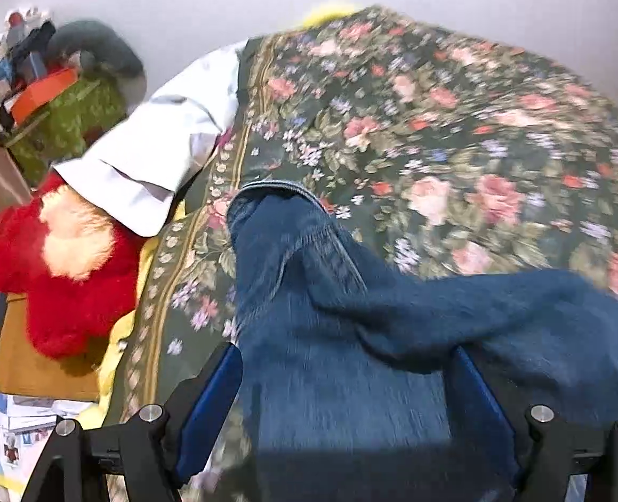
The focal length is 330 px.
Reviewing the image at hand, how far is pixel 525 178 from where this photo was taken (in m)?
0.266

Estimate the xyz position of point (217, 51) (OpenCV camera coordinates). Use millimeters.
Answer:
(-195, -401, 560)

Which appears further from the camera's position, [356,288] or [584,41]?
[584,41]

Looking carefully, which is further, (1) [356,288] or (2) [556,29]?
(2) [556,29]

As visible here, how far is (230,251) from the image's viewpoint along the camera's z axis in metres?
0.268

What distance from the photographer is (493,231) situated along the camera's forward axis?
0.865 feet

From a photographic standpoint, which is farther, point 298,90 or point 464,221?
point 298,90

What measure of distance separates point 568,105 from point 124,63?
5.028 feet

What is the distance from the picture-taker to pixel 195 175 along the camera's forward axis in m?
0.400

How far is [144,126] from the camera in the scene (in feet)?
1.443

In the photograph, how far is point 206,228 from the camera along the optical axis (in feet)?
0.945

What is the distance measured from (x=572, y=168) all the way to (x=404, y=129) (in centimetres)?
20.5

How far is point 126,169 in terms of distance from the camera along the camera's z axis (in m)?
0.387

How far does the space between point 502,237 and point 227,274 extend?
0.239 m

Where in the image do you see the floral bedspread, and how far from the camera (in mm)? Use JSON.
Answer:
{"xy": [479, 156], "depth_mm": 289}

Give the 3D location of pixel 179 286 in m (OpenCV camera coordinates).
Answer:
(-0.103, 0.027, 0.247)

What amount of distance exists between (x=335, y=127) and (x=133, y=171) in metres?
0.274

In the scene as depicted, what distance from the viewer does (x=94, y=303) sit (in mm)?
311
